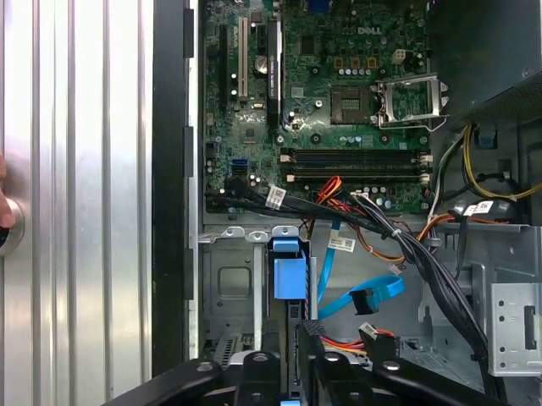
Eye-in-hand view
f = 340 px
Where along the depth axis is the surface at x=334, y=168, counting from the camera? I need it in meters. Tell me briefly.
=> It's about 0.355 m away.
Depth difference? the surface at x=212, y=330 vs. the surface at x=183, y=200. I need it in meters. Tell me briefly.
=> by 0.164 m
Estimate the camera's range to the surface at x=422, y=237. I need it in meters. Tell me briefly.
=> It's 0.345 m away.
